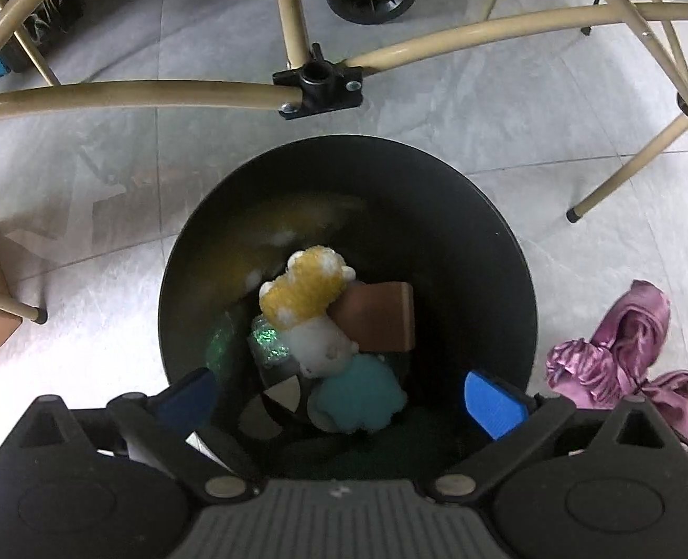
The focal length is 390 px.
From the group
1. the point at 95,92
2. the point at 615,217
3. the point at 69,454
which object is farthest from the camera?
the point at 615,217

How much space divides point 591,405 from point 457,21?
0.768 meters

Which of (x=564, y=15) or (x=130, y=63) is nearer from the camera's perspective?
(x=564, y=15)

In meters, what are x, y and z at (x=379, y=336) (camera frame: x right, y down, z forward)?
(0.037, 0.059, 0.403)

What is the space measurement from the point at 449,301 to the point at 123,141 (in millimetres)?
540

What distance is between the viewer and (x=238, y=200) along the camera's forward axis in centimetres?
24.6

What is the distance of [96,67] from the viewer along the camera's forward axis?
22.27 inches

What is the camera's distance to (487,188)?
54.8 cm

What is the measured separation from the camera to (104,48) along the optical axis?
1.901 ft

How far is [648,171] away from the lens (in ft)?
1.971

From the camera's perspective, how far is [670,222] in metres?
0.575

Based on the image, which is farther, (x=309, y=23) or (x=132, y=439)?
(x=309, y=23)

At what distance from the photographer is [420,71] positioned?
599mm

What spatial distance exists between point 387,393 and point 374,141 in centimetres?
25.1

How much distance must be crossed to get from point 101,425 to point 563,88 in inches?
33.66

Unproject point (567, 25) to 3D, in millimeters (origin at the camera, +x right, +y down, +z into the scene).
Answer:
(135, -152, 170)

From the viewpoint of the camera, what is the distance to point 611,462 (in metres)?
0.057

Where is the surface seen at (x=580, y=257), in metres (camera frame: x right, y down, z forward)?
(0.371, -0.034, 0.533)

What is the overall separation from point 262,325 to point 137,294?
0.648ft

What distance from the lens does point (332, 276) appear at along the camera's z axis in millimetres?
370

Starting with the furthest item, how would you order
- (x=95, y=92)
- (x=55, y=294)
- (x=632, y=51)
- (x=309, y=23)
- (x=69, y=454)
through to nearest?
1. (x=632, y=51)
2. (x=309, y=23)
3. (x=55, y=294)
4. (x=95, y=92)
5. (x=69, y=454)

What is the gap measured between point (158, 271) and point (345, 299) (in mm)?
257
